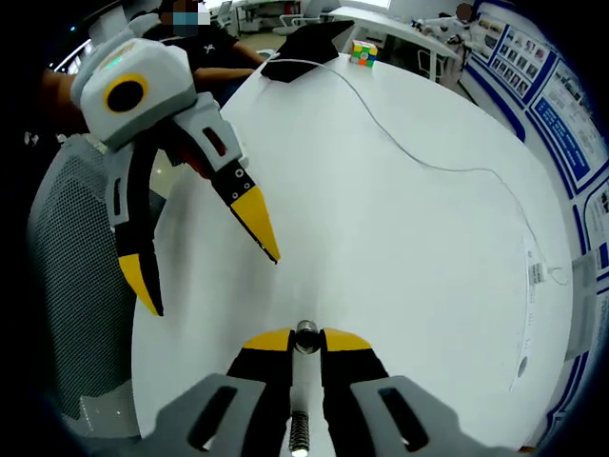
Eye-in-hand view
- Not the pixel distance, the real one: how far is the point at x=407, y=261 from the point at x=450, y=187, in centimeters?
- 13.8 cm.
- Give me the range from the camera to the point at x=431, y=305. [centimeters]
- 16.9 cm.
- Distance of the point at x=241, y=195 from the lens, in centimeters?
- 11.1 cm.
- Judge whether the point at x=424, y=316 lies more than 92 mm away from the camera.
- Yes.
